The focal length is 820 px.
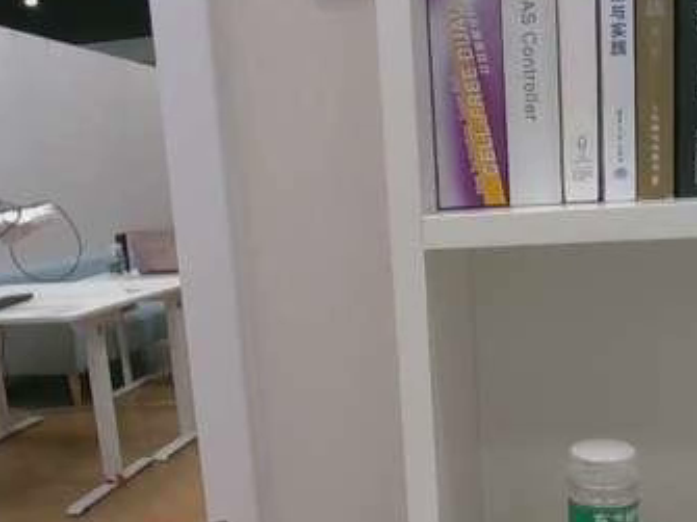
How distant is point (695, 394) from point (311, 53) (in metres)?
0.422

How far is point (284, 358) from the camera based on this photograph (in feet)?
2.417

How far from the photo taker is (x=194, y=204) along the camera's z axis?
0.731m

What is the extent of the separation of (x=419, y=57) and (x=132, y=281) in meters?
3.535

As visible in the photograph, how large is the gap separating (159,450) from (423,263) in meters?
3.300

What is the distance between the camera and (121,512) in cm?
286.4

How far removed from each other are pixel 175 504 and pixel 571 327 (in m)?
2.517

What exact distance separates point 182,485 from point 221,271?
2.563 meters

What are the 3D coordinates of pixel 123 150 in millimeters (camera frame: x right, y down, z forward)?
(-1535, -741, 5772)

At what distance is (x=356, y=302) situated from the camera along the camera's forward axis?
2.337ft

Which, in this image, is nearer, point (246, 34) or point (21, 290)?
point (246, 34)

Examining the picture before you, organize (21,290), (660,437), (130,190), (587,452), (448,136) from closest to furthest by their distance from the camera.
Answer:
(587,452) → (448,136) → (660,437) → (21,290) → (130,190)

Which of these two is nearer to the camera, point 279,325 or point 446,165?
point 446,165

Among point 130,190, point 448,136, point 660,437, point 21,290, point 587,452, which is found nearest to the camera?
point 587,452

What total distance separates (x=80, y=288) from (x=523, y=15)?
138.63 inches

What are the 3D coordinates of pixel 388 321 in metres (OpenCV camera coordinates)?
(0.035, 0.053, 0.706)

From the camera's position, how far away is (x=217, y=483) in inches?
29.75

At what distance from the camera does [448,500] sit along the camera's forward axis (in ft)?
1.658

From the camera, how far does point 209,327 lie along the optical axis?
2.428 feet

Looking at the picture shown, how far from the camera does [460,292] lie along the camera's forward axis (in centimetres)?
61.5

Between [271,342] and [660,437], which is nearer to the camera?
[660,437]

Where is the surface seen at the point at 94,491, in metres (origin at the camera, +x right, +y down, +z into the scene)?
(-0.952, 0.868, 3.023)

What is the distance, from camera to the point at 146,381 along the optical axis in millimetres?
4722
